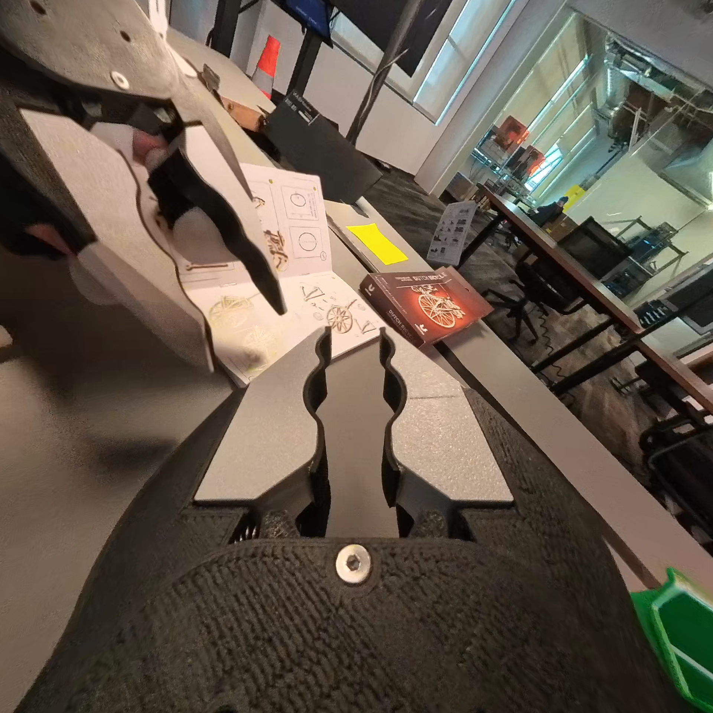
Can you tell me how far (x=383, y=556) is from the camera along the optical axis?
2.01 inches

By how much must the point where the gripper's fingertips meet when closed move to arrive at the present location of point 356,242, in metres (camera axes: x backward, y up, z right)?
(-0.240, 0.136, 0.000)

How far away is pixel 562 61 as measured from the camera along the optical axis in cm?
446.3

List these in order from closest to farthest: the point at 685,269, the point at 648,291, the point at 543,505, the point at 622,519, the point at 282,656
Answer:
the point at 282,656, the point at 543,505, the point at 622,519, the point at 685,269, the point at 648,291

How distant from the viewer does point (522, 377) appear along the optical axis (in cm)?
40.1

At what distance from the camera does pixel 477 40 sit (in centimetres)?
368.6

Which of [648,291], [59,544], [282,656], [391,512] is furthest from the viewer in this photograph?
[648,291]

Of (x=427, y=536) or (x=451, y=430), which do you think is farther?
(x=451, y=430)

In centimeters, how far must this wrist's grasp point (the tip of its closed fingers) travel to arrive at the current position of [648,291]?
682.3

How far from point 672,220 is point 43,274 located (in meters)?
6.743

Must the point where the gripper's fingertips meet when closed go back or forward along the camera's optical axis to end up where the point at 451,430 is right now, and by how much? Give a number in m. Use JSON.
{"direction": "back", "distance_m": 0.073}

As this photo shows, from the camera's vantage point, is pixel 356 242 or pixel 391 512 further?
pixel 356 242

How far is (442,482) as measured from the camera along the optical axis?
0.067 m

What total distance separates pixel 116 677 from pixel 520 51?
579.0cm

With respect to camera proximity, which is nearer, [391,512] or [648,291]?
[391,512]

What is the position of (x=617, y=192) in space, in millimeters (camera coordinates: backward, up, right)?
(-4727, 2585, 4128)

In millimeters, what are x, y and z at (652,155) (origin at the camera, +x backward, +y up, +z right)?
(-4447, 2995, 4397)

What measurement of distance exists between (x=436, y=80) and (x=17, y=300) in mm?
5212

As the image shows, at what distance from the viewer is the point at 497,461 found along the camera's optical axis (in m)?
0.072

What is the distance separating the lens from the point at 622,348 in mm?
1545

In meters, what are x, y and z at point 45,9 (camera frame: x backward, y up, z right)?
(-0.098, 0.113, -0.101)

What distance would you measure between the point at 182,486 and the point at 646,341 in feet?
7.230

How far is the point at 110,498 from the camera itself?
11.6cm

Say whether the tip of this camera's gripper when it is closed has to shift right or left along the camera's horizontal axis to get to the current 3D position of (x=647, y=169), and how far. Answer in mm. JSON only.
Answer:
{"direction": "right", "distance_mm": 4384}

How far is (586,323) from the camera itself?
496.9cm

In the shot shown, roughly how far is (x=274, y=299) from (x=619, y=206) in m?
6.638

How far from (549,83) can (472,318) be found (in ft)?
21.955
